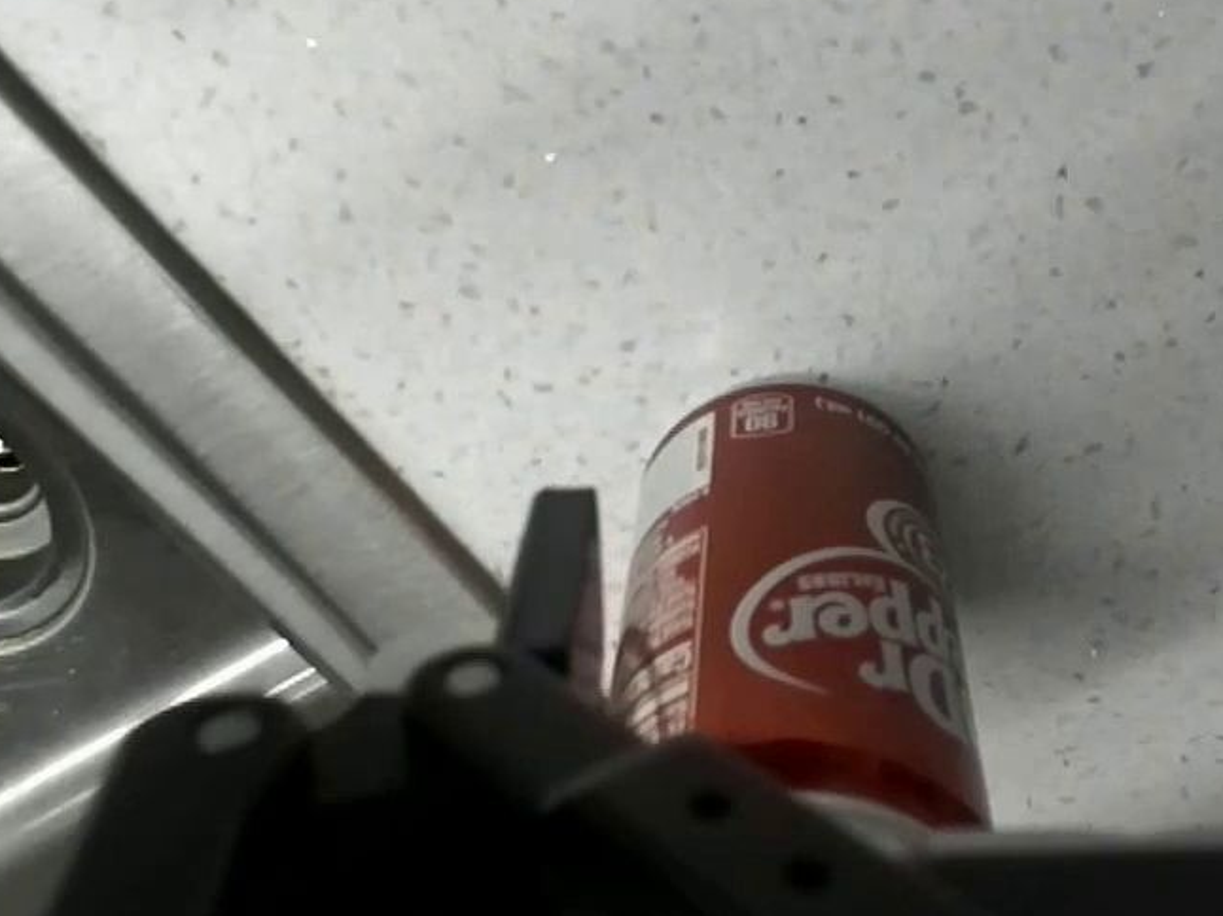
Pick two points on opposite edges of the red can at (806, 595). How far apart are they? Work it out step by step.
Physical size ≈ 5.4 cm
Edge pixels: (628, 570), (956, 617)
Apparent size = √((956 − 628)² + (617 − 570)²) = 331 px
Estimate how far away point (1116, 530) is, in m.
0.275
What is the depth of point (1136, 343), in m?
0.254
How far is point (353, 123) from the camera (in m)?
0.237
